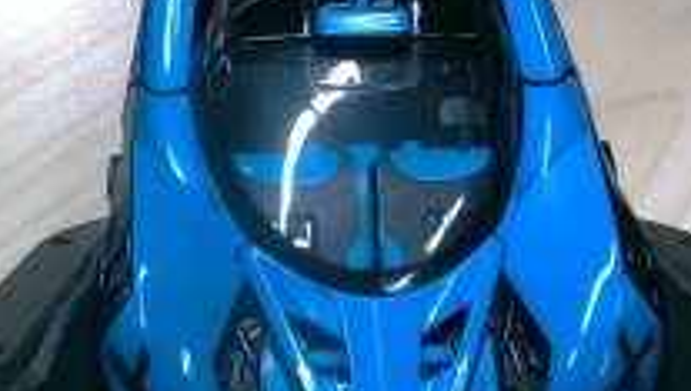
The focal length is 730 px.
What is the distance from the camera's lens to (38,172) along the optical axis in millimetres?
121

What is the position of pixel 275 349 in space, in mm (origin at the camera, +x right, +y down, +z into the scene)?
(-7, 16, 75)

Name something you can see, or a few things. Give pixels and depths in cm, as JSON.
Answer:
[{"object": "car", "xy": [365, 235], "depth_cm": 8.1}]

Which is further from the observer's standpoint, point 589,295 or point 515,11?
point 515,11

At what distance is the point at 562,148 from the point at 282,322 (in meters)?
0.039

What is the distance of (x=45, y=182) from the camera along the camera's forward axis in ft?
0.394

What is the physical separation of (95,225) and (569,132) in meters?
0.059

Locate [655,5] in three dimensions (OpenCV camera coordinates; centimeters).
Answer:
(6.2, -3.8, 15.1)

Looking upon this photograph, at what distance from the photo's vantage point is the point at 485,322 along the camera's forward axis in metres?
0.078

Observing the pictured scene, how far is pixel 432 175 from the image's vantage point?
0.276 ft

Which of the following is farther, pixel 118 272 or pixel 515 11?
pixel 515 11

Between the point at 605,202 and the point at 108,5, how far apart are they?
0.103 m

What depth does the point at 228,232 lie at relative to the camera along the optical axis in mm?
80

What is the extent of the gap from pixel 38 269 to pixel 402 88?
46mm

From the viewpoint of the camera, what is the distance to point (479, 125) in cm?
8.7

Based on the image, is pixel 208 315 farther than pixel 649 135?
No

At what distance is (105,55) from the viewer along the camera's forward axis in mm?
135

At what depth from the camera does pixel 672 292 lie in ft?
0.263
